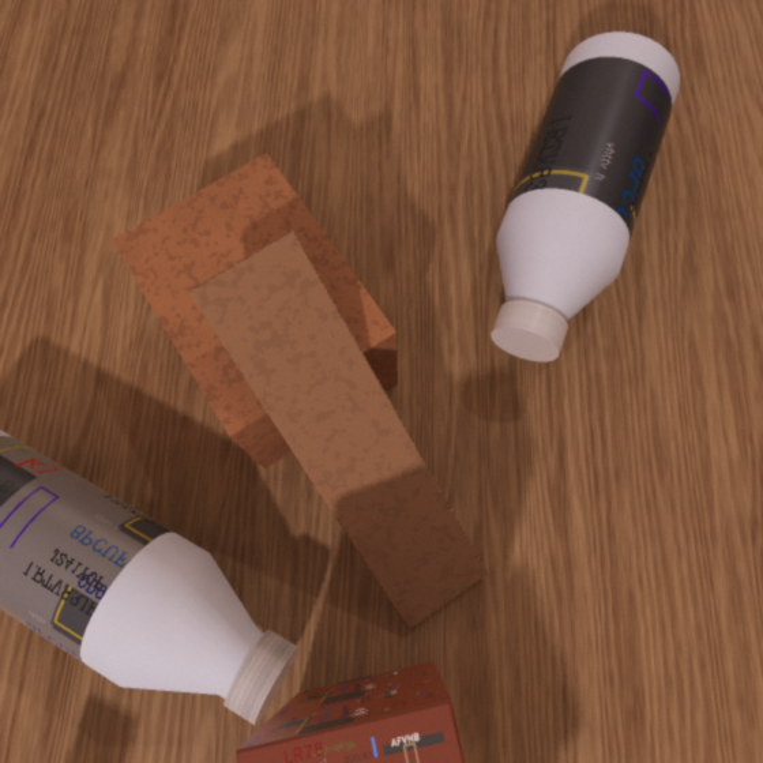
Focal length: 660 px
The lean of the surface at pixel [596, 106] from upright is 76°.
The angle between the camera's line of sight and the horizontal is 72°.
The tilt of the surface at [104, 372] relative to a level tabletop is 0°.
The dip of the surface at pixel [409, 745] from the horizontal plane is 0°.
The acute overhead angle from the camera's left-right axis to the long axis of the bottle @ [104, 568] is 29°.
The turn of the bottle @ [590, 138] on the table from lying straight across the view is 68°.
